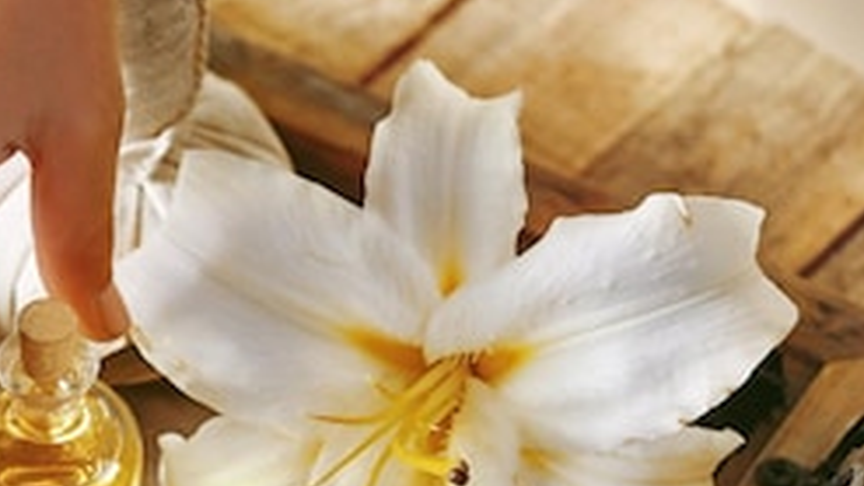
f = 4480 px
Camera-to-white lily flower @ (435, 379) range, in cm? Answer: The distance from the camera to the white lily flower @ (435, 379) comes out to 105.3 centimeters.
